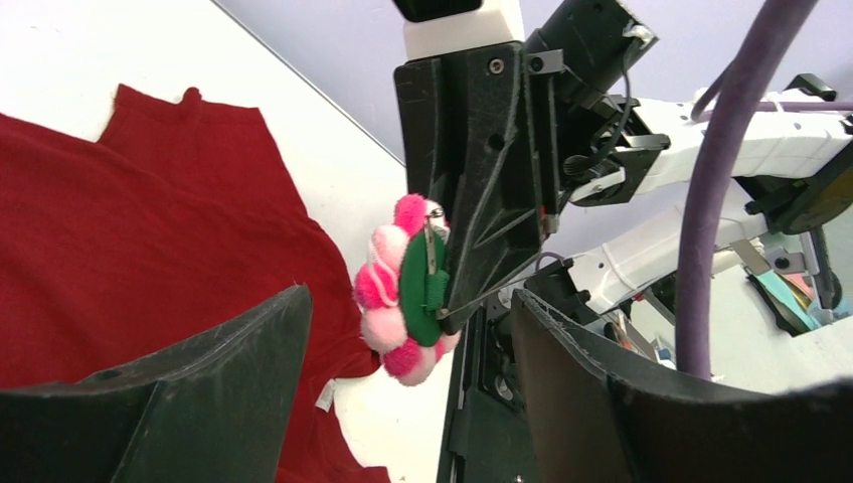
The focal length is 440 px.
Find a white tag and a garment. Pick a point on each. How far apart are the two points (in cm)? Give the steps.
White tag: pixel (327, 396), depth ≈ 37.4 cm
Garment: pixel (155, 213), depth ≈ 36.6 cm
Difference in the image plane ≈ 21.4 cm
Depth difference = 37.4 − 36.6 = 0.8 cm
Total distance = √(difference in the image plane² + depth difference²) = √(21.4² + 0.8²) = 21.4 cm
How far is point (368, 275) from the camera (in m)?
0.14
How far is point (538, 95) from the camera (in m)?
0.21
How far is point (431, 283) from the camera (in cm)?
15.9
